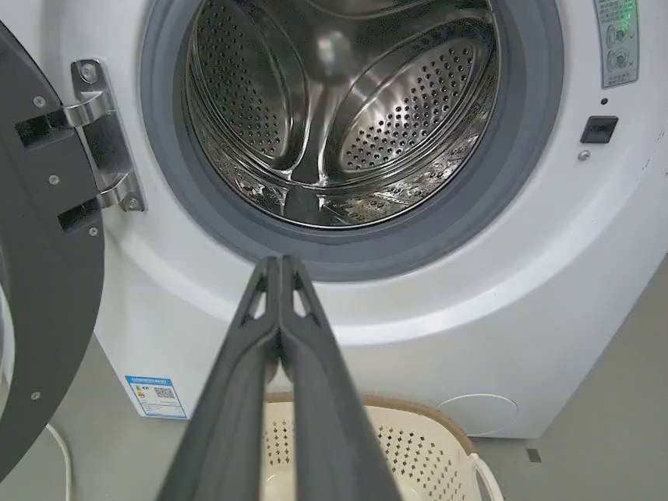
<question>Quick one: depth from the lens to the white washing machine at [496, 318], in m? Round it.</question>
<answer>0.42 metres</answer>
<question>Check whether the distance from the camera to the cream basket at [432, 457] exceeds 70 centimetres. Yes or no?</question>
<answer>no</answer>
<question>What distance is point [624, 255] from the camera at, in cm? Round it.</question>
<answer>37 centimetres</answer>
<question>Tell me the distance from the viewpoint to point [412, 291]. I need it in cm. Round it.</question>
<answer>43 centimetres</answer>
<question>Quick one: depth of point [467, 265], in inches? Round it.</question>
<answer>16 inches</answer>
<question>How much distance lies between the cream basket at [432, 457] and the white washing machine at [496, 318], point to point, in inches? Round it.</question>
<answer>8 inches</answer>
